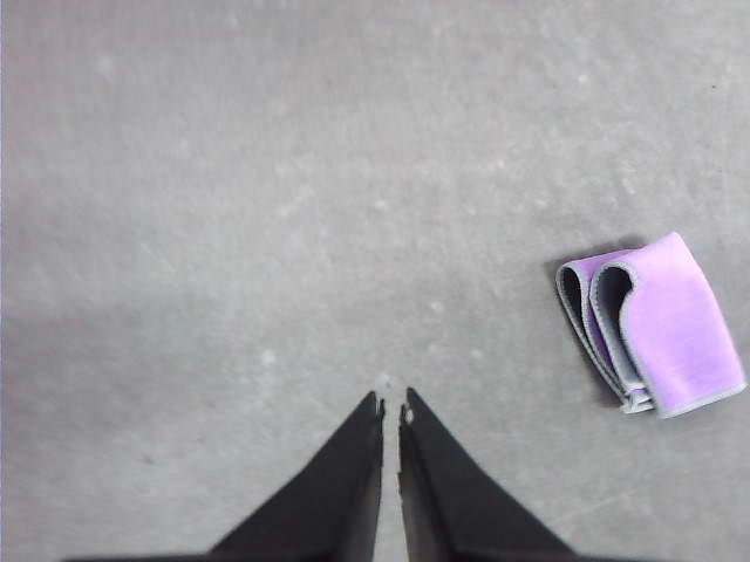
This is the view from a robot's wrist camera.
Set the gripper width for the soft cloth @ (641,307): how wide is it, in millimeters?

107 millimeters

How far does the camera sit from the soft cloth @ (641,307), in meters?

0.396 meters

